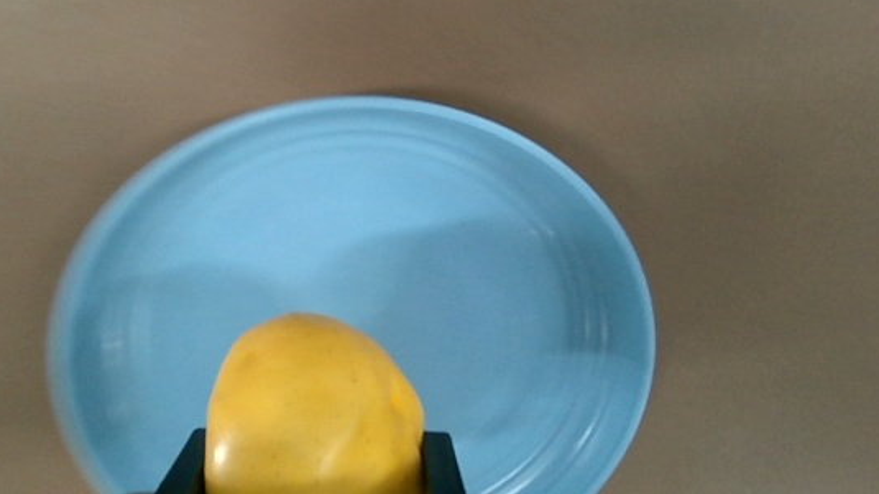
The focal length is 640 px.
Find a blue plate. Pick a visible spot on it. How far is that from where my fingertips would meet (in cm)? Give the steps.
Where the fingertips would meet: at (325, 465), depth ≈ 16.4 cm
Blue plate: at (416, 222), depth ≈ 20.8 cm
Forward = object depth − fingertip depth = 20.8 − 16.4 = 4.4 cm
Right of the fingertips ≈ 2.7 cm
Down from the fingertips ≈ -6.4 cm
Total distance = √(forward² + right² + down²) = √(4.4² + 2.7² + (-6.4)²) = 8.2 cm
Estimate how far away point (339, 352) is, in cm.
13.8
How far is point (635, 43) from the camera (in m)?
0.195
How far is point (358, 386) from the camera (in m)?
0.133
